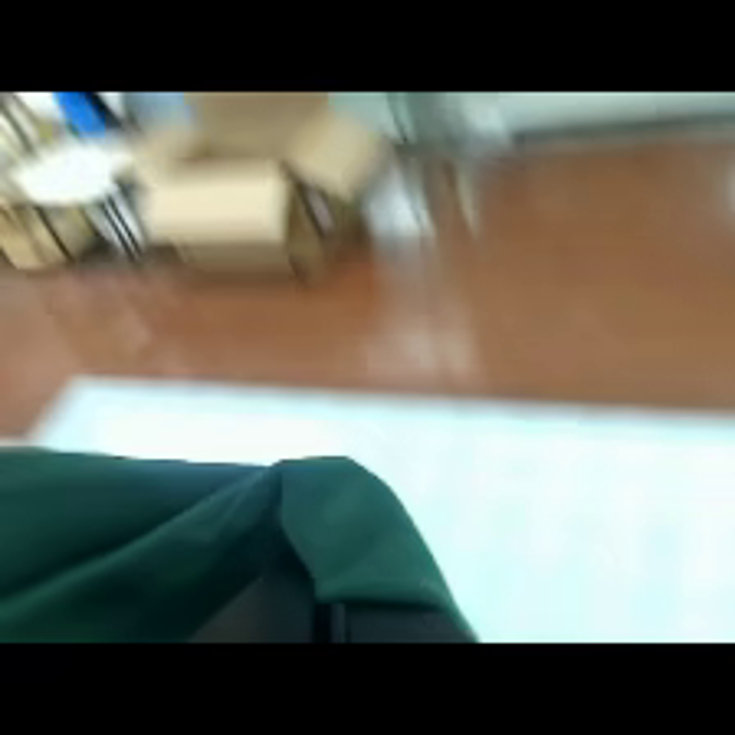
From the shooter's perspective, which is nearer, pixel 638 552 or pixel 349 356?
pixel 638 552

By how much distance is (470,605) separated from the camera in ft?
2.37

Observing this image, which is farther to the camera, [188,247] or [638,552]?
[188,247]

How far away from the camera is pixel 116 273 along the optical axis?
1.26 metres

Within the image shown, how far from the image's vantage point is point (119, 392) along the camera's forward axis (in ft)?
3.49

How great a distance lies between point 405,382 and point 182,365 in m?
0.33

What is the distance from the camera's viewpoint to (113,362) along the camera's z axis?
1.11m

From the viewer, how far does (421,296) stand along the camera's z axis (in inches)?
40.46

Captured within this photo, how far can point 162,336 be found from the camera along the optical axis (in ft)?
3.68

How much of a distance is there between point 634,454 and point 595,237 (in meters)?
0.36

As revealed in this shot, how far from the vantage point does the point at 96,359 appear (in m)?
1.13

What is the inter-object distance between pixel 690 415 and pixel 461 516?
0.27 metres

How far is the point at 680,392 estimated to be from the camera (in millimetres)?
821

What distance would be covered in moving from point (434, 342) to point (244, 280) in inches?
13.57

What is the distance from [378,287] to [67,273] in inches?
22.61

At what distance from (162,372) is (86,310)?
238 millimetres

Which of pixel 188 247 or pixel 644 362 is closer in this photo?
pixel 644 362

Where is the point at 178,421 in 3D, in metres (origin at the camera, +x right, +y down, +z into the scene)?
(-0.185, 0.018, 0.992)

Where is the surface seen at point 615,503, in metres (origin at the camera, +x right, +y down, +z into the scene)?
(0.297, 0.096, 0.755)

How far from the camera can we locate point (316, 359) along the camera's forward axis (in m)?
1.00

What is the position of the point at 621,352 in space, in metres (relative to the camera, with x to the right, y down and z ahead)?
(0.352, -0.065, 0.875)
